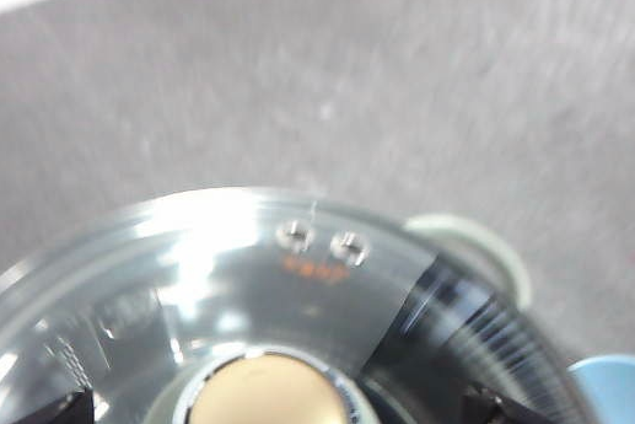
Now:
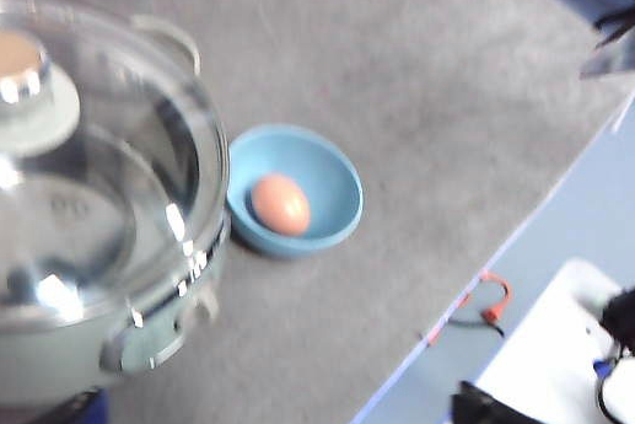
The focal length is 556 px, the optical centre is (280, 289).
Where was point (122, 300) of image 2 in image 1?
out of view
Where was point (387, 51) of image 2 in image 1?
out of view
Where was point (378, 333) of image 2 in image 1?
out of view
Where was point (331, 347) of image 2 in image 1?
out of view
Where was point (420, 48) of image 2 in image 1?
out of view
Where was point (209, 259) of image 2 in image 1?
out of view
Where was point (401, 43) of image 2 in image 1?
out of view
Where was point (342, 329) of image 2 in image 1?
out of view
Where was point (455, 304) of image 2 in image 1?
out of view
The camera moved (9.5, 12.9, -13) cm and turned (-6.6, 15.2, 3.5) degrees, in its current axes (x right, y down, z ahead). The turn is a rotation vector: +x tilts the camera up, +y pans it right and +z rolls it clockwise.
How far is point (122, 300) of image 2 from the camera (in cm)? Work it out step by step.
In image 1: out of view, so can't triangulate
Depth by eye: about 28.8 cm
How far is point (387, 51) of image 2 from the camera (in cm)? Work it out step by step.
In image 1: out of view, so can't triangulate
Depth by eye: about 64.0 cm
